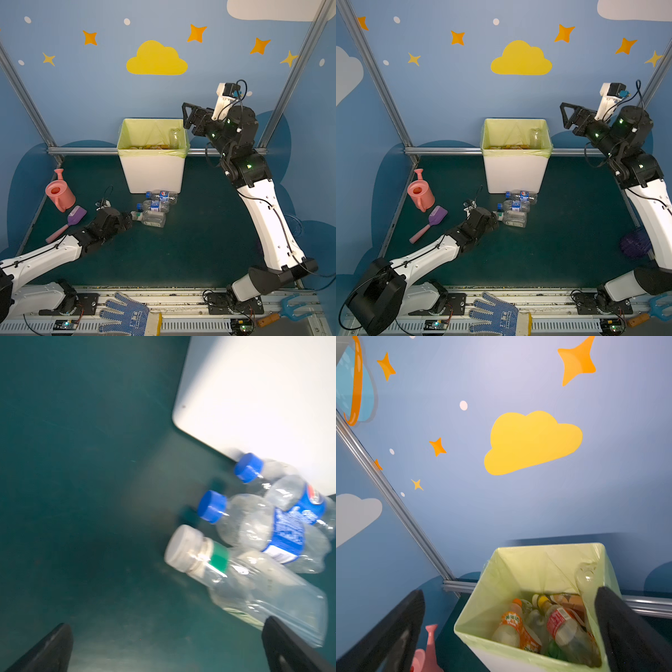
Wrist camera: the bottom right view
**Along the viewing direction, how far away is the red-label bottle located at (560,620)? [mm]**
Maybe 435 mm.

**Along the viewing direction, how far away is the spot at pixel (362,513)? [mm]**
Maybe 674 mm.

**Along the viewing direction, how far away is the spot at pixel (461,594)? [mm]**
Maybe 949 mm.

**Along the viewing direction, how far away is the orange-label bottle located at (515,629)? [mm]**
Maybe 444 mm.

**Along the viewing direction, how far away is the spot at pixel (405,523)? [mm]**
Maybe 784 mm.

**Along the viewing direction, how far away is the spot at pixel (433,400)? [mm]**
Maybe 452 mm.

